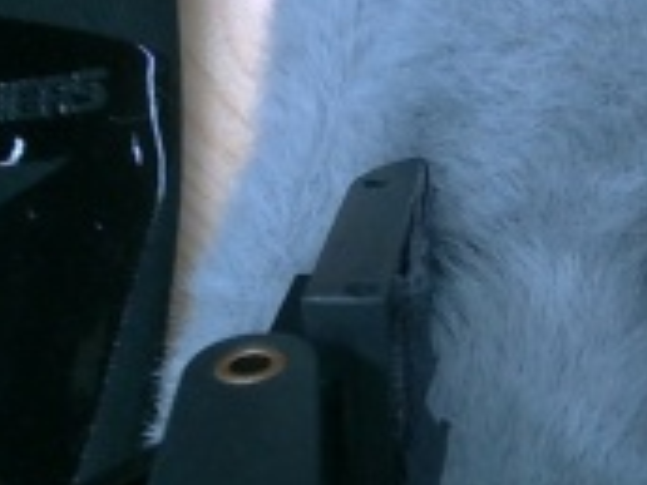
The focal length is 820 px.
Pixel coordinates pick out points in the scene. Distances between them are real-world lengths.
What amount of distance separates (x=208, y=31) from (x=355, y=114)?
0.044 meters

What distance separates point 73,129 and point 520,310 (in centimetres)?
7.5

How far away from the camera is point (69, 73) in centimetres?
13.6

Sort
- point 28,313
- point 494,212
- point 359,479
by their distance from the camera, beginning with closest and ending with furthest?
point 359,479, point 494,212, point 28,313

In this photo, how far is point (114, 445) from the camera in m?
0.116

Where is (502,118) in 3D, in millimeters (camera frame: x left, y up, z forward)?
(-25, 17, 110)

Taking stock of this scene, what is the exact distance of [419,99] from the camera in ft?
0.373

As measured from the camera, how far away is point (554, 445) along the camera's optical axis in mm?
90

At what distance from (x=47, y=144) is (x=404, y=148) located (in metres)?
0.056

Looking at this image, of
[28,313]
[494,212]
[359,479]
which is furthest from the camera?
[28,313]

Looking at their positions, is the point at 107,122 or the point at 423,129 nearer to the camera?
the point at 423,129

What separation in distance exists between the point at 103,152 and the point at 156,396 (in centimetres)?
3.7

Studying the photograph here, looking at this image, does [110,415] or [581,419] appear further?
[110,415]

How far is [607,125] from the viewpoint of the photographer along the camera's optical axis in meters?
0.107

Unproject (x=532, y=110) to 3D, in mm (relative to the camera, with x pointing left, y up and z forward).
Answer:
(-29, 18, 110)

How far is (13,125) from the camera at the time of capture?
0.441 feet

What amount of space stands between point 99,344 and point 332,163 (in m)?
0.041

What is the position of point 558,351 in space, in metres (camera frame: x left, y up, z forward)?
(-0.028, -0.013, 0.094)

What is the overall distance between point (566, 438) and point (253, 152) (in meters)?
0.064

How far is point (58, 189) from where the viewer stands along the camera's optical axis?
0.428ft

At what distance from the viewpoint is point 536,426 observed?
0.091m

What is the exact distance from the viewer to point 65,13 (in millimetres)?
138

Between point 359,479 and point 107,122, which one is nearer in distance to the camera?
point 359,479
